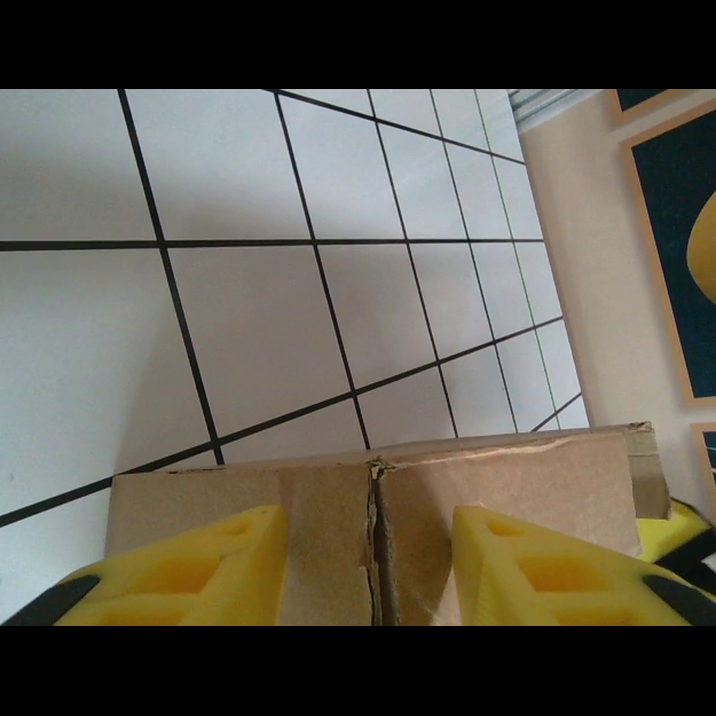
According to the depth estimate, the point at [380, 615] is 8 cm from the camera.
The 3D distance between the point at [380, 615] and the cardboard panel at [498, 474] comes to 4 cm.
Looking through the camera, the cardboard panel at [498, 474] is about 11 cm away.
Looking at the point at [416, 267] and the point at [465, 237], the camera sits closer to the point at [416, 267].
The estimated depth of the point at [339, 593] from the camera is 8 cm.
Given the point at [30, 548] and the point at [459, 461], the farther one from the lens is the point at [30, 548].
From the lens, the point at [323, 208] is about 30 cm away.
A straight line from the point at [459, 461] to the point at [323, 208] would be 24 cm long.
